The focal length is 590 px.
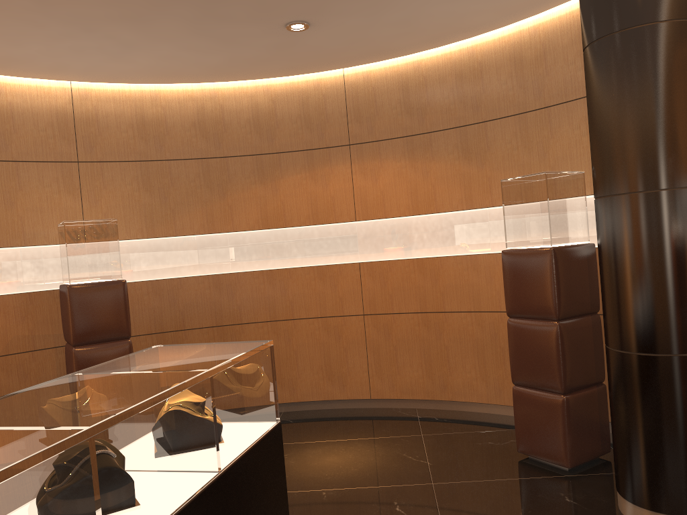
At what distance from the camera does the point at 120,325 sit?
4.81 metres

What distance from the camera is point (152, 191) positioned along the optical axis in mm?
5740

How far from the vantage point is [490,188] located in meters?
5.19

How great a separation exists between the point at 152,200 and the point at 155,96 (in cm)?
100

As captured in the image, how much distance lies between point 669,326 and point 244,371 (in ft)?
7.02

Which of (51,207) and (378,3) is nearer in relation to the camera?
(378,3)

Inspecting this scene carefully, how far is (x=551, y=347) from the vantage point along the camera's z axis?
3.94 m

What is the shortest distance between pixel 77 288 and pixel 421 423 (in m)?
3.09

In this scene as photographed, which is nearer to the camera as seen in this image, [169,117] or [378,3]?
[378,3]

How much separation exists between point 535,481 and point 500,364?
1.48 meters

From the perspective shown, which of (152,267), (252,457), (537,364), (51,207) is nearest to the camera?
(252,457)

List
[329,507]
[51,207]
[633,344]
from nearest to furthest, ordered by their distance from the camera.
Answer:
1. [633,344]
2. [329,507]
3. [51,207]

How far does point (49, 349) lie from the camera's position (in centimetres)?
530

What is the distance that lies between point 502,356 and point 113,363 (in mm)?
3671

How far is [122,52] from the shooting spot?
4.75 meters

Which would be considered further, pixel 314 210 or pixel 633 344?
pixel 314 210

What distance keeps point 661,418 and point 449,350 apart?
254 centimetres

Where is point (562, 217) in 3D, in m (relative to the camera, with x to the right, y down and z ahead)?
(1.47, -0.27, 3.98)

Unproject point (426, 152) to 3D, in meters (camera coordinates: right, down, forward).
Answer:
(0.77, -0.97, 5.50)

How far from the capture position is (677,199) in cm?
298

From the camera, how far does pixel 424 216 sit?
555cm

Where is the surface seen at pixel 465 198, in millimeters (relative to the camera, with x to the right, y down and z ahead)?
(1092, -526, 5333)

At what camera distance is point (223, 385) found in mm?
2197
